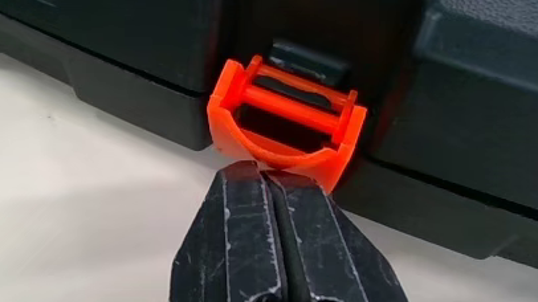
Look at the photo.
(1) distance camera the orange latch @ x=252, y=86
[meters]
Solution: Approximately 0.101 m.
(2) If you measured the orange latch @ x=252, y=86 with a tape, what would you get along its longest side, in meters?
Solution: Maybe 0.028 m.
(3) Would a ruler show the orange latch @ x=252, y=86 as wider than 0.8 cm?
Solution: yes
